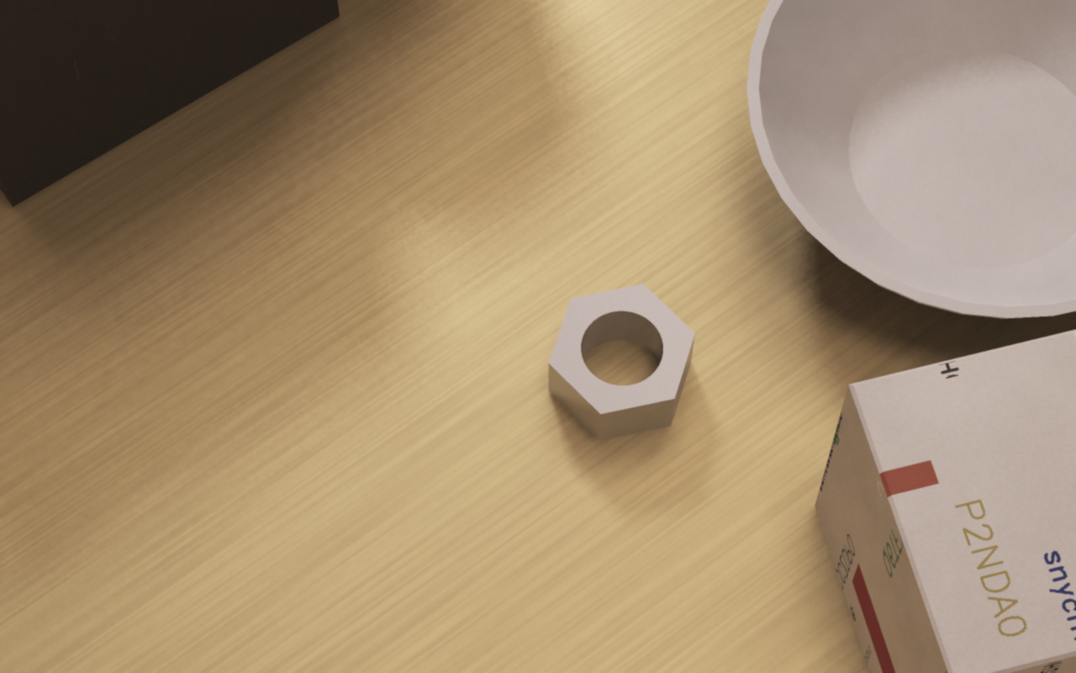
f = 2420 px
From the viewpoint of this photo, point (869,234) is 62 centimetres away.
Measured from the camera, the nut located at (628,324) is 60 centimetres away.
Between point (960,65) and the nut located at (628,324), the distance is 12 centimetres.
From where the picture was taken, point (960,65) is about 64 centimetres away.
The vector from point (994,220) to point (400,245) has a length of 15 centimetres.
The distance between the camera and point (400,245) comes out to 62 centimetres.
